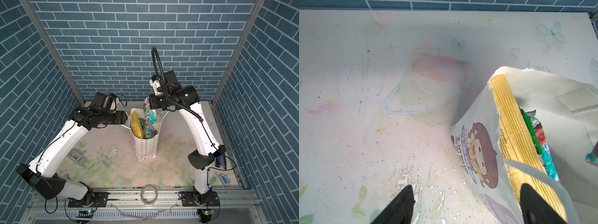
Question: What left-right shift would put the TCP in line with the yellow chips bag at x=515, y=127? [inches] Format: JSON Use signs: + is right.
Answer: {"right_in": 2.0}

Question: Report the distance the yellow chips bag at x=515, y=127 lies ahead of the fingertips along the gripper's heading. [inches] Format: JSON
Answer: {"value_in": 2.3}

